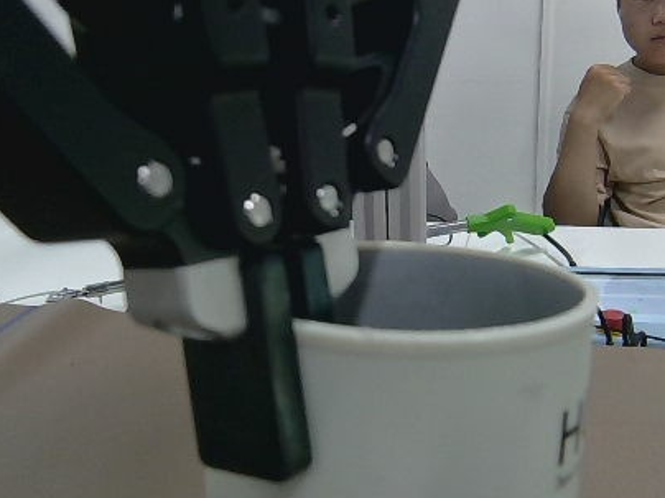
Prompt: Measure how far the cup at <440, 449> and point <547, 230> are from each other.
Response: Approximately 1.11 meters.

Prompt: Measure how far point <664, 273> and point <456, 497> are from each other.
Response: Approximately 0.97 meters.

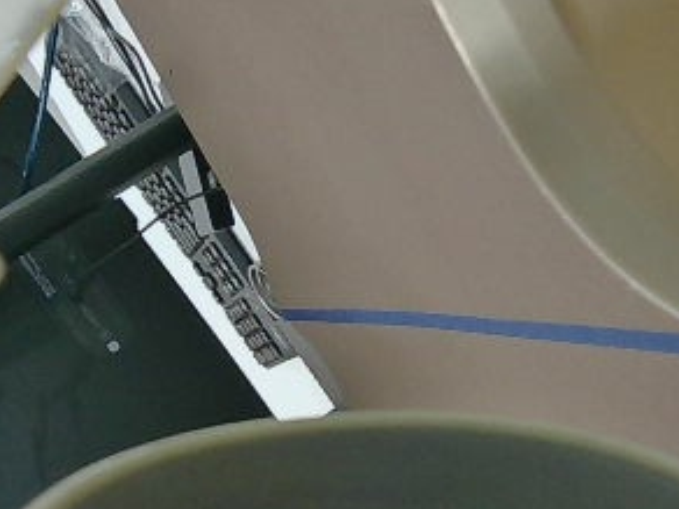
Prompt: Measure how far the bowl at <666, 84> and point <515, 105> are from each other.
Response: Approximately 0.03 meters.

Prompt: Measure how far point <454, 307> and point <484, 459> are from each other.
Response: Approximately 0.41 meters.

